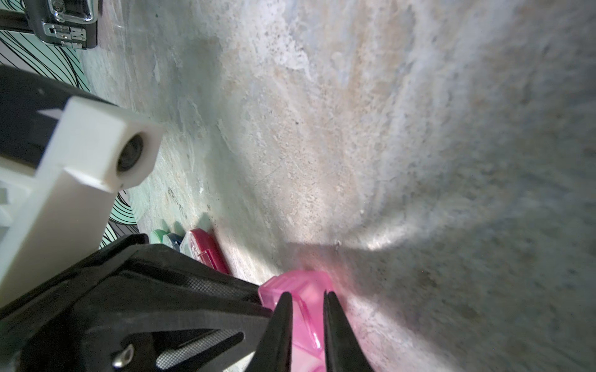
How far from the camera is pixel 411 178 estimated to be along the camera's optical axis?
71 millimetres

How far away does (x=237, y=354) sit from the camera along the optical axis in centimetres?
10.7

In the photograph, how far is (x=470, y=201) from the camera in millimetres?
62

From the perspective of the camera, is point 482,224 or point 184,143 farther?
point 184,143

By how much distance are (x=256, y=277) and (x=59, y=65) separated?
78.3cm

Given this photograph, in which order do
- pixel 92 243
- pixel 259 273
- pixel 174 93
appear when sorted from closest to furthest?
pixel 92 243 < pixel 259 273 < pixel 174 93

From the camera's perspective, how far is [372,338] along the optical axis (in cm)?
10.0

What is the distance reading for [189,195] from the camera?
22.3cm

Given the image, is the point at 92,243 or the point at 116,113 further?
the point at 92,243

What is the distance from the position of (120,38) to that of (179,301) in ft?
1.027

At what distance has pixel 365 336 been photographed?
4.07 inches

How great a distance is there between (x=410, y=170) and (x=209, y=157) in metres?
0.148

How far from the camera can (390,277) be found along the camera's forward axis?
0.281ft

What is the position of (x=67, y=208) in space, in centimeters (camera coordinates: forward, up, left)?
(8.4, -0.9, 9.4)

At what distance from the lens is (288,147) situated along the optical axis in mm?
106

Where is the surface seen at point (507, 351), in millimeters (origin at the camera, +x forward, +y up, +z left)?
(65, -49, -64)

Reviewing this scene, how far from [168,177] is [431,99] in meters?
0.286

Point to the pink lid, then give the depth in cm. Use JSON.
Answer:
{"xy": [304, 283], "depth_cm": 10.4}
